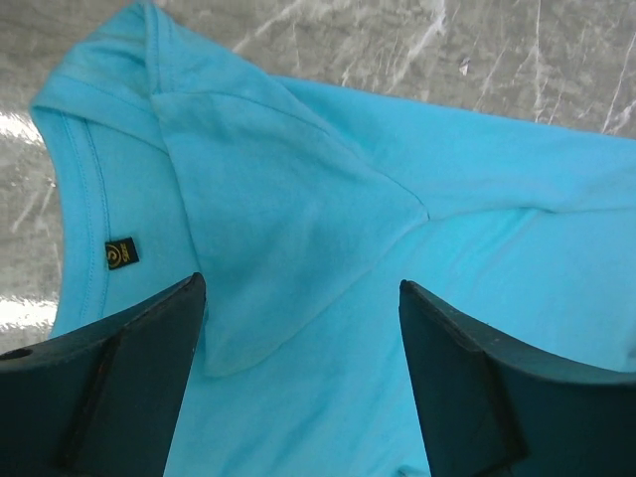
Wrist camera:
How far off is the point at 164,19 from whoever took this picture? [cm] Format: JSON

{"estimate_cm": 19.9}

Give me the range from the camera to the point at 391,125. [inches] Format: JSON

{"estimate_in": 11.1}

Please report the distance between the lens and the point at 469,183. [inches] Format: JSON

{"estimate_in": 12.5}

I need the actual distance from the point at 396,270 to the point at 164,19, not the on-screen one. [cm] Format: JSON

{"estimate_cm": 22.4}

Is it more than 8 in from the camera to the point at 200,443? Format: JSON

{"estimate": true}

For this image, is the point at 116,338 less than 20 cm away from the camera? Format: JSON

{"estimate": true}

